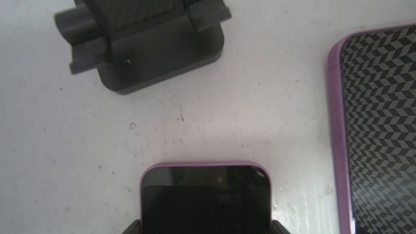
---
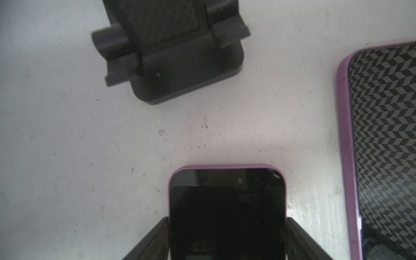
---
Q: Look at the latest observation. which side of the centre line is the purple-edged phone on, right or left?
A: Right.
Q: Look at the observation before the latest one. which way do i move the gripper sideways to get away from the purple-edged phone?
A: Left.
